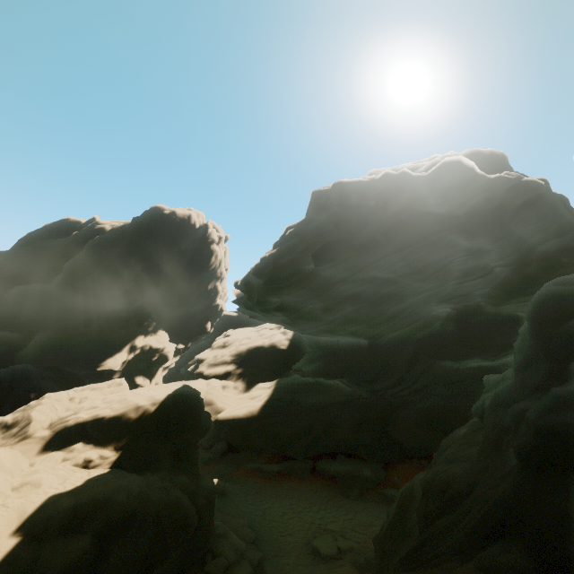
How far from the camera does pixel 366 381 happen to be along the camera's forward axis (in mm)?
22234

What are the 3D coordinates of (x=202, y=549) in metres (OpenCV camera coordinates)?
(-3.18, 9.85, 10.78)

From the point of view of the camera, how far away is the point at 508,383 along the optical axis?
8.79 metres

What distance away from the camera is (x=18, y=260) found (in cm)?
4291

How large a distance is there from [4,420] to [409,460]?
2437cm

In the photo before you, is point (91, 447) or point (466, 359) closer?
point (91, 447)

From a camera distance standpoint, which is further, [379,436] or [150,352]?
[150,352]

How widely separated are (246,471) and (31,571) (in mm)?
18770

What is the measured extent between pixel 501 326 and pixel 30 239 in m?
68.2

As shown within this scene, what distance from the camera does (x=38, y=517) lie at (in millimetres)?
8211

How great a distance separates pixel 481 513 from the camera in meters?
4.33

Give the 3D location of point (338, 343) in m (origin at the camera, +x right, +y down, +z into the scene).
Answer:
(4.28, 4.73, 23.81)

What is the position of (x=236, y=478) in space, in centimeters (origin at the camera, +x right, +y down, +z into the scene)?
(-406, 1533, 2298)

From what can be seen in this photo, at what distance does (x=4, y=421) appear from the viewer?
1281 cm

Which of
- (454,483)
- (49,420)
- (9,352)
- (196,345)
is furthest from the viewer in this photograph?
(196,345)

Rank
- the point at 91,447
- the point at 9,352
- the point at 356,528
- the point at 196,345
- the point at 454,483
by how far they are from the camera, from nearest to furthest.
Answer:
the point at 454,483
the point at 91,447
the point at 356,528
the point at 9,352
the point at 196,345

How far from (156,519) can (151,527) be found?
32 centimetres

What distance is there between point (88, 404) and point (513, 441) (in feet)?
54.1

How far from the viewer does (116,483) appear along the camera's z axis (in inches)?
392

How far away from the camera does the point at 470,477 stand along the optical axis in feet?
20.6

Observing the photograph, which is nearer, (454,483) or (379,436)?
(454,483)

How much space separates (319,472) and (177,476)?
14072 mm

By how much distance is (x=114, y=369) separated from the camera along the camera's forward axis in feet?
99.6
